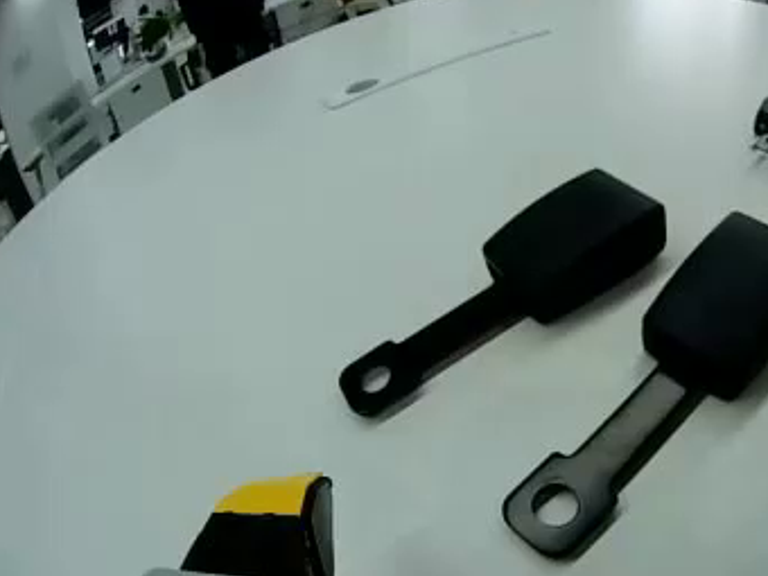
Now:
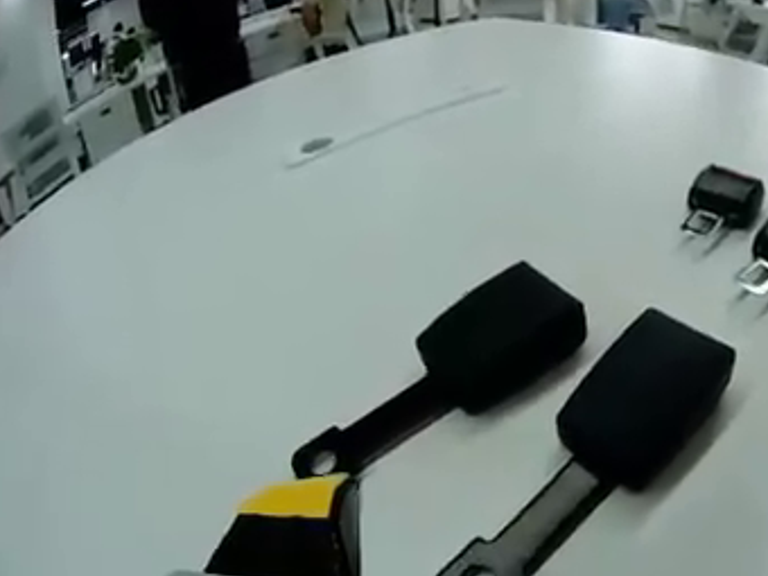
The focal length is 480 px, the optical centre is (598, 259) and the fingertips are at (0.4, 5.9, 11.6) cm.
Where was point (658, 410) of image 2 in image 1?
[753, 310]
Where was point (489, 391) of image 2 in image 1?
[561, 300]
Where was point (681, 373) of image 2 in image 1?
out of view
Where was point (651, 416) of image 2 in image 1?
[746, 317]
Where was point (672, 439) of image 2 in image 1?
[763, 346]
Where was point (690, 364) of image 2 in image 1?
out of view
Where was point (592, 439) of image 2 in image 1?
[680, 345]
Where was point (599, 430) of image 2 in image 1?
[687, 335]
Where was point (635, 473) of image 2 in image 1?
[727, 381]
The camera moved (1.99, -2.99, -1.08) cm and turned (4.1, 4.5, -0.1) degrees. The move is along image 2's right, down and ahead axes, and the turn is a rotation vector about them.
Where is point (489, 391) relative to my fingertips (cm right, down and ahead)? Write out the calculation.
Same point in image 1: (561, 300)
Lens distortion: too large to triangulate
Depth by eye ≈ 20.9 cm
Right of the camera ≈ -5.0 cm
Down from the camera ≈ 6.1 cm
Offset = (right, down, depth) - fingertips = (-5.0, 6.1, 20.9) - (0.4, 5.9, 11.6) = (-5.4, 0.2, 9.3) cm
Would the fingertips close on that exact spot? no
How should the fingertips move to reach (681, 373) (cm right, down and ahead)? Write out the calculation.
Same point in image 1: out of view, so can't triangulate
Depth by eye ≈ 19.6 cm
Right of the camera ≈ 3.5 cm
Down from the camera ≈ 4.8 cm
Offset = (right, down, depth) - fingertips = (3.5, 4.8, 19.6) - (0.4, 5.9, 11.6) = (3.1, -1.1, 8.0) cm
Would the fingertips close on that exact spot? no
